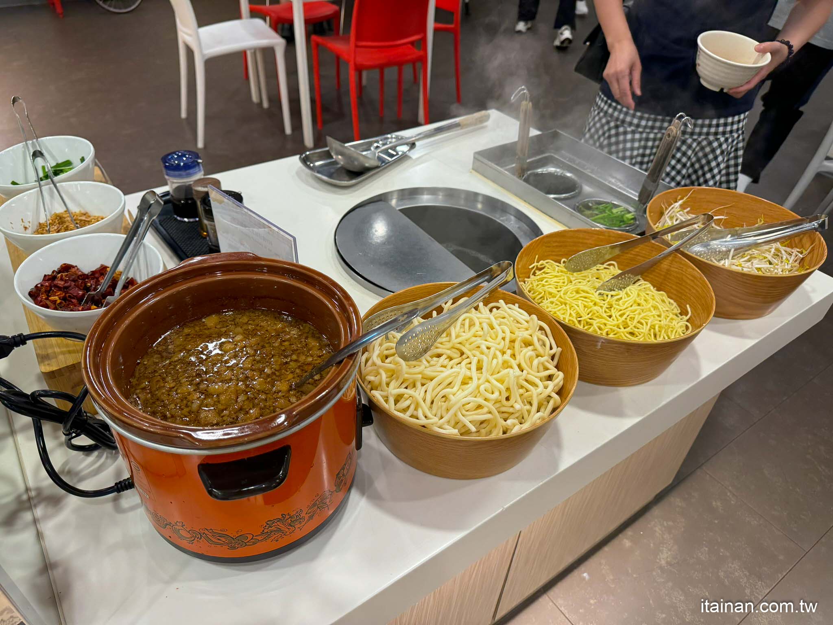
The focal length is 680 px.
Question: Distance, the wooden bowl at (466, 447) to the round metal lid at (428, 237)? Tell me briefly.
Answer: It comes to 47.0 cm.

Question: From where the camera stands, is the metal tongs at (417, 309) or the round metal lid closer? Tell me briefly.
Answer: It looks like the metal tongs is nearer.

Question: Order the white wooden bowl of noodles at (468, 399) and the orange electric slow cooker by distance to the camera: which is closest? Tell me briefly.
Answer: The orange electric slow cooker is in front.

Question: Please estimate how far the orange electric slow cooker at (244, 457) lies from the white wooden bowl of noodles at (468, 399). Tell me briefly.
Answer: The distance is about 24.5 cm.

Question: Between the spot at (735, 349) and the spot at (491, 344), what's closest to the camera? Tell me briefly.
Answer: Going with the spot at (491, 344).

